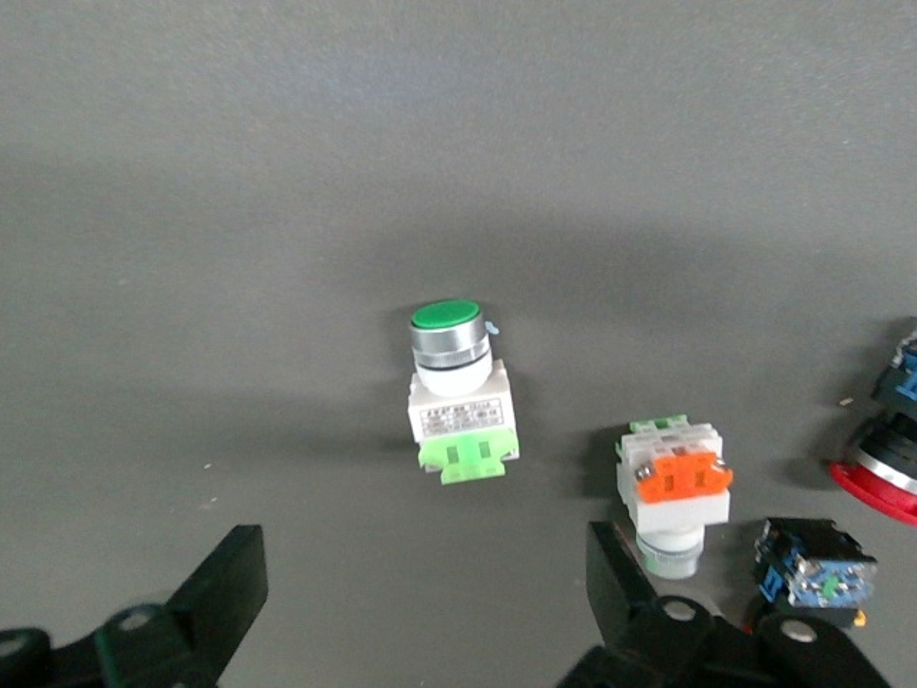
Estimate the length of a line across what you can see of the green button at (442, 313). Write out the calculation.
True size ≈ 2.3 cm
Edges: (413, 319), (478, 308)
Size in pixels = √((478 - 413)² + (319 - 308)²) = 66 px
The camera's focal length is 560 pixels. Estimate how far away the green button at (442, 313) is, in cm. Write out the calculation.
Depth = focal length × true size / size in pixels = 560 × 2.3 / 66 = 19.5 cm
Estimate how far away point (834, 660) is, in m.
0.090
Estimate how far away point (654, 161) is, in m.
0.192
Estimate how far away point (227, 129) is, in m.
0.183
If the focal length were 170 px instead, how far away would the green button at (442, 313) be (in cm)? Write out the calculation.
Depth = focal length × true size / size in pixels = 170 × 2.3 / 66 = 5.9 cm
